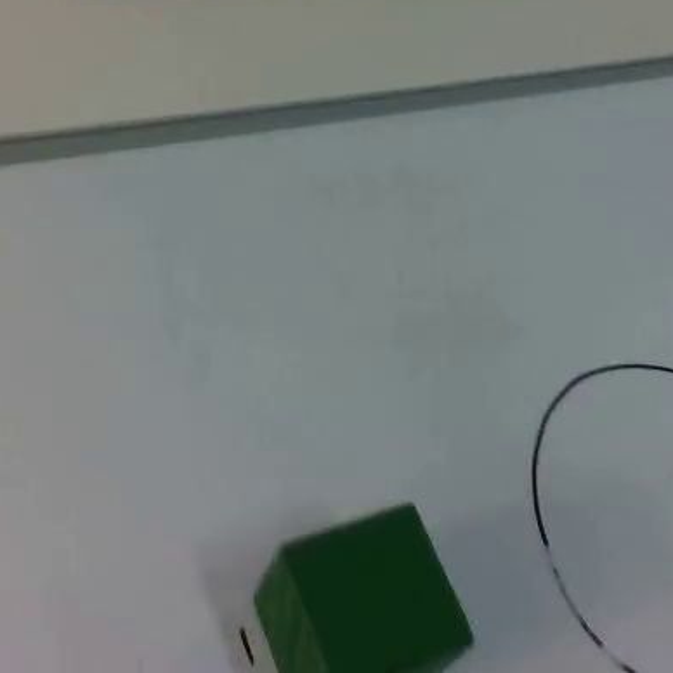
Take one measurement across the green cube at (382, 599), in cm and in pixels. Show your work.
Physical span ≈ 6.7 cm
Opposite edges: (267, 638), (447, 578)
Span in pixels = sqrt((447 - 267)^2 + (638 - 578)^2) = 190 px
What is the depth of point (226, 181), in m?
0.50
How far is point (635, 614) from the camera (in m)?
0.42
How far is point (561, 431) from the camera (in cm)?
46.3
